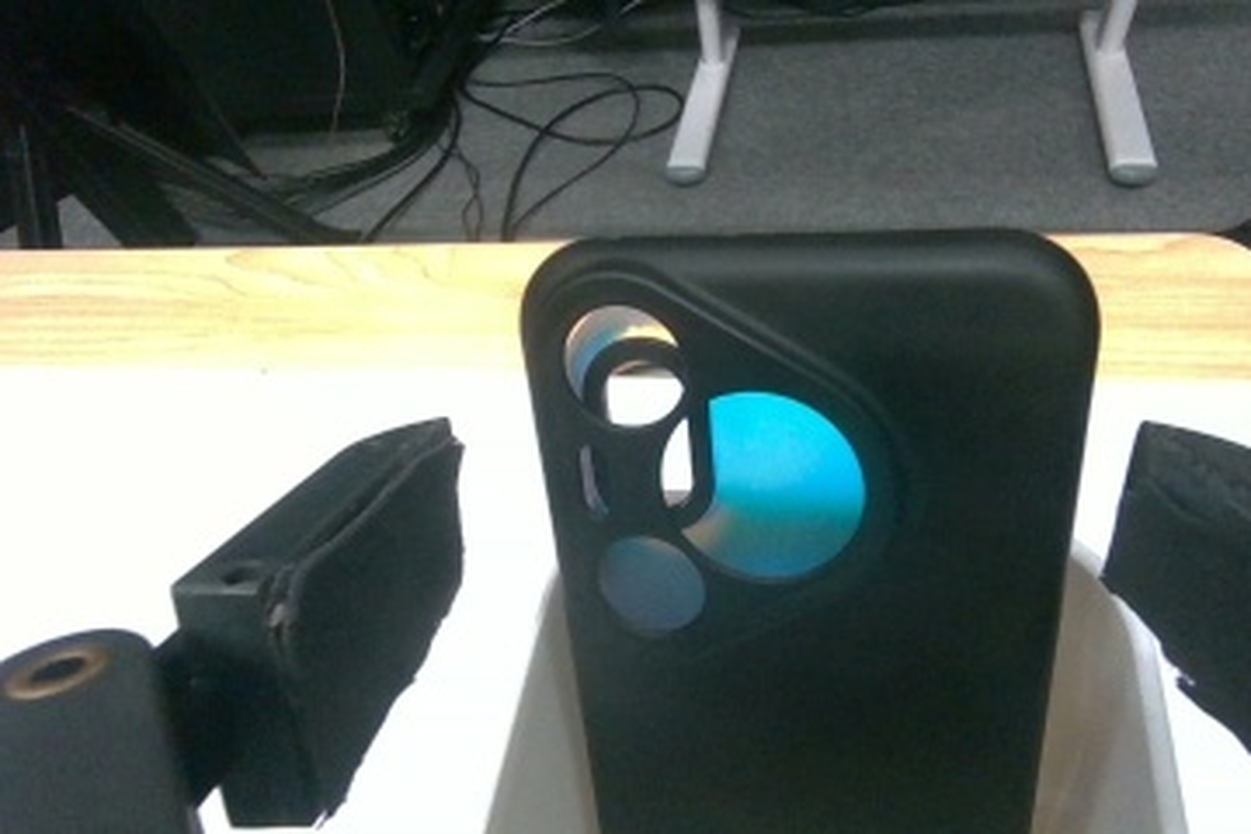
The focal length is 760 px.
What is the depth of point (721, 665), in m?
0.12
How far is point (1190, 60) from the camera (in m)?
1.39
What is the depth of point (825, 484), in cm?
10.6
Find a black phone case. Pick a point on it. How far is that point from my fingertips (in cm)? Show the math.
Where the fingertips would meet: pixel (766, 473), depth ≈ 11.2 cm
Black phone case: pixel (814, 599), depth ≈ 11.2 cm
Ahead = object depth − fingertip depth = 11.2 − 11.2 = 0.0 cm
Right of the fingertips ≈ 0.7 cm
Down from the fingertips ≈ 1.9 cm
Distance = √(ahead² + right² + down²) = √(0.0² + 0.7² + 1.9²) = 2.0 cm
